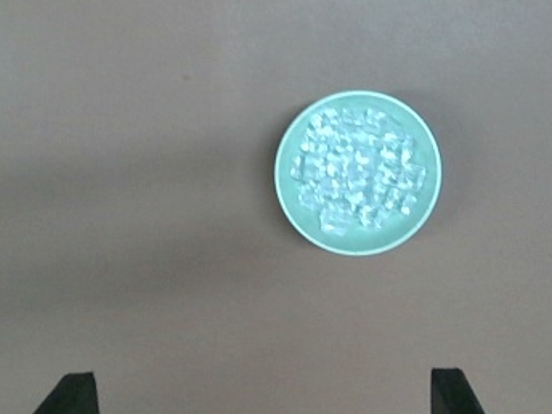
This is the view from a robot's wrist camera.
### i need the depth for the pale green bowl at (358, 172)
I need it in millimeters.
534 millimeters.

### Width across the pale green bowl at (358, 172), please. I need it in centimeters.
13.7 centimeters.

